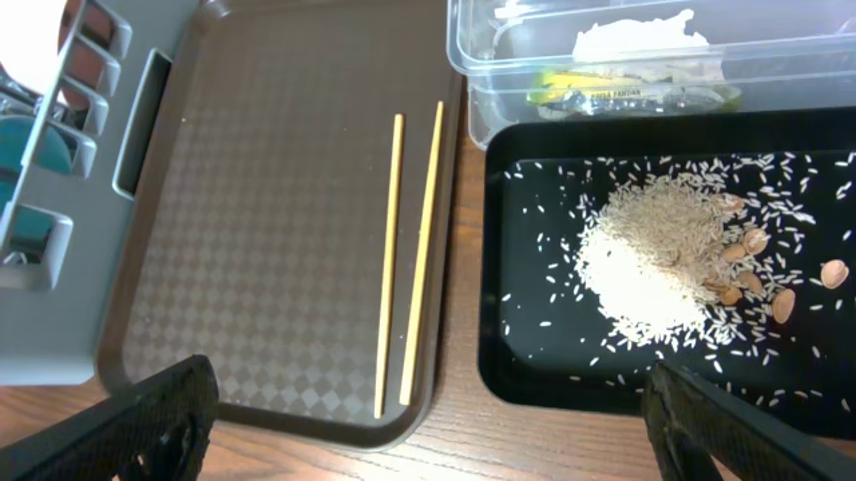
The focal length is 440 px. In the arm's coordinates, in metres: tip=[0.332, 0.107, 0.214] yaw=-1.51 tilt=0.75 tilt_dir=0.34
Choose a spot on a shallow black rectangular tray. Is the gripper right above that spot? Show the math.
Shallow black rectangular tray: at (530, 358)
Spot straight below the gripper: (503, 378)
Gap right in the image ≈ 0.019 m
Gap up in the image ≈ 0.013 m
Image right, in the arm's axes = (cos(yaw), sin(yaw)) = (cos(-1.51), sin(-1.51)) = (0.061, -0.998)
Image up, in the arm's axes = (-sin(yaw), cos(yaw)) = (0.998, 0.061)
Move = gap right × image right + gap up × image up = 0.019 × (0.061, -0.998) + 0.013 × (0.998, 0.061) = (0.014, -0.018) m
New position = tip + move = (0.332, 0.107) + (0.014, -0.018) = (0.346, 0.089) m
Distance to move = √(0.014² + (-0.018)²) = 0.023 m
Lined up (within 0.02 m)? 0.023 ≥ 0.02, so no
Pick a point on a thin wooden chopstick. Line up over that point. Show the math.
Thin wooden chopstick: at (415, 325)
Spot straight below the gripper: (503, 378)
Gap right in the image ≈ -0.062 m
Gap up in the image ≈ 0.037 m
Image right, in the arm's axes = (cos(yaw), sin(yaw)) = (cos(-1.51), sin(-1.51)) = (0.061, -0.998)
Image up, in the arm's axes = (-sin(yaw), cos(yaw)) = (0.998, 0.061)
Move = gap right × image right + gap up × image up = -0.062 × (0.061, -0.998) + 0.037 × (0.998, 0.061) = (0.033, 0.064) m
New position = tip + move = (0.332, 0.107) + (0.033, 0.064) = (0.365, 0.171) m
Distance to move = √(0.033² + 0.064²) = 0.072 m
Lined up to begin with (within 0.02 m)? 0.072 ≥ 0.02, so no
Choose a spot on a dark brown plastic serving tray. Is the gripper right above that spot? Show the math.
Dark brown plastic serving tray: at (248, 287)
Spot straight below the gripper: (503, 378)
Gap right in the image ≈ -0.210 m
Gap up in the image ≈ 0.069 m
Image right, in the arm's axes = (cos(yaw), sin(yaw)) = (cos(-1.51), sin(-1.51)) = (0.061, -0.998)
Image up, in the arm's axes = (-sin(yaw), cos(yaw)) = (0.998, 0.061)
Move = gap right × image right + gap up × image up = -0.210 × (0.061, -0.998) + 0.069 × (0.998, 0.061) = (0.056, 0.214) m
New position = tip + move = (0.332, 0.107) + (0.056, 0.214) = (0.388, 0.321) m
Distance to move = √(0.056² + 0.214²) = 0.221 m
Lined up (within 0.02 m)? 0.221 ≥ 0.02, so no
